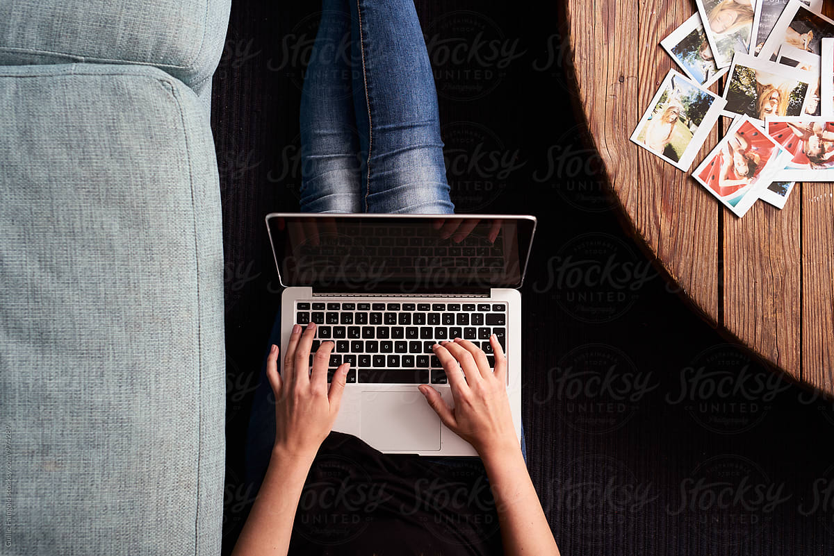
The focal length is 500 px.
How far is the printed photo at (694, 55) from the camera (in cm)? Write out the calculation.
Opposite edges: (679, 26), (721, 77)
Actual size ≈ 11.1 cm
Apparent size = √((721 - 679)² + (77 - 26)²) = 66 px
Depth = focal length · actual size / apparent size = 500 · 11.1 / 66 = 84.1 cm
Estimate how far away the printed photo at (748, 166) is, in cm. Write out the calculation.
Opposite edges: (769, 135), (716, 197)
Actual size ≈ 13.5 cm
Apparent size = √((769 - 716)² + (197 - 135)²) = 82 px
Depth = focal length · actual size / apparent size = 500 · 13.5 / 82 = 82.3 cm
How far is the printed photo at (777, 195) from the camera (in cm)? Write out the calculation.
Opposite edges: (793, 181), (779, 209)
Actual size ≈ 5.0 cm
Apparent size = √((793 - 779)² + (209 - 181)²) = 31 px
Depth = focal length · actual size / apparent size = 500 · 5.0 / 31 = 80.6 cm
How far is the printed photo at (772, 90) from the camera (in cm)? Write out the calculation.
Opposite edges: (725, 82), (806, 105)
Actual size ≈ 14.0 cm
Apparent size = √((806 - 725)² + (105 - 82)²) = 84 px
Depth = focal length · actual size / apparent size = 500 · 14.0 / 84 = 83.3 cm
